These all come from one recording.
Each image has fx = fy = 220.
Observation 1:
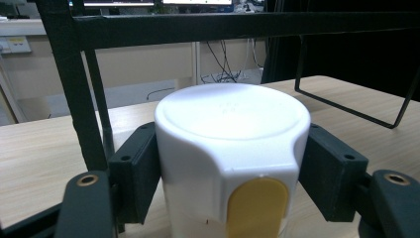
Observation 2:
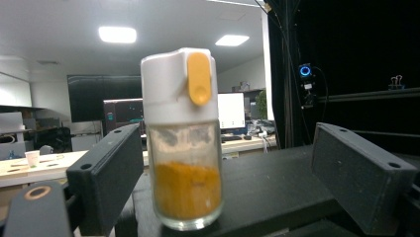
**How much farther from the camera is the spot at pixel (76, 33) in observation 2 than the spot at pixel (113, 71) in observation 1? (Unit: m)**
2.20 meters

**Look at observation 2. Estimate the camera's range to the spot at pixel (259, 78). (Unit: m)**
roughly 5.46 meters

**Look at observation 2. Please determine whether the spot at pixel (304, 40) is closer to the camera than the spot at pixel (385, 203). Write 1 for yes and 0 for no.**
0

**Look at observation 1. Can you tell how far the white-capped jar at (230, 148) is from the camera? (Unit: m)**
roughly 0.06 meters

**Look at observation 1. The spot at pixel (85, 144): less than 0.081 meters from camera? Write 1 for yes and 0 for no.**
0

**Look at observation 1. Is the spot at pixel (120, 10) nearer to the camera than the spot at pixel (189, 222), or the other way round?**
the spot at pixel (189, 222)

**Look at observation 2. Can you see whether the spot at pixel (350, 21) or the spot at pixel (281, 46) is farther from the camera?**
the spot at pixel (281, 46)

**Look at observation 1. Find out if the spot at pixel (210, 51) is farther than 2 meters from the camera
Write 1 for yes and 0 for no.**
0

